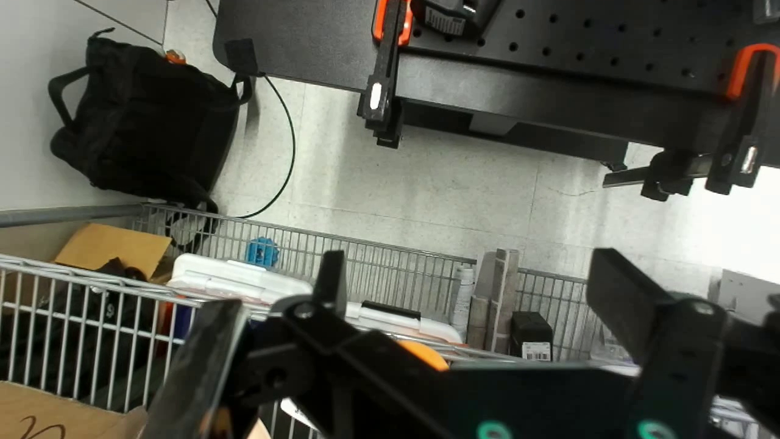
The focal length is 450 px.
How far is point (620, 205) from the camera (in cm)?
106.3
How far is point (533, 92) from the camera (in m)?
0.35
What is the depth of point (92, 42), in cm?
84.1
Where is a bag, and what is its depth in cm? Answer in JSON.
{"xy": [153, 122], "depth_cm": 86.7}
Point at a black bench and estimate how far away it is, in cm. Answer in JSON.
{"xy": [536, 91], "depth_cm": 35.3}
